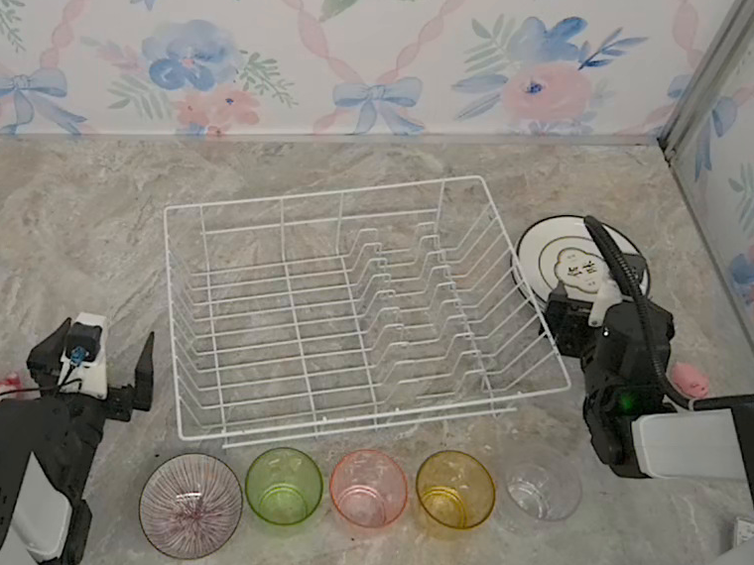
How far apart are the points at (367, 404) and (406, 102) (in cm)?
52.1
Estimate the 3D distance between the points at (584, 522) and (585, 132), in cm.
67.3
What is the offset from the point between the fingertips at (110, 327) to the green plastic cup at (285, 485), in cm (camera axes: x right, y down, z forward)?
20.9, 18.0, -2.3
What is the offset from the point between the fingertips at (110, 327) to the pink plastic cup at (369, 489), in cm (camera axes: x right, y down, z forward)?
30.7, 18.5, -2.3
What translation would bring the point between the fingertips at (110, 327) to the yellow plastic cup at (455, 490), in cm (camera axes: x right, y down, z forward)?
40.6, 18.4, -2.8
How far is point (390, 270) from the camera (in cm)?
106.8
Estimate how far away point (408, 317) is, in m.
1.022
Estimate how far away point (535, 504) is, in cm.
85.9
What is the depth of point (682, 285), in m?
1.054
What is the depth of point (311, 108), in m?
1.224
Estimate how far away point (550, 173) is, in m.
1.191
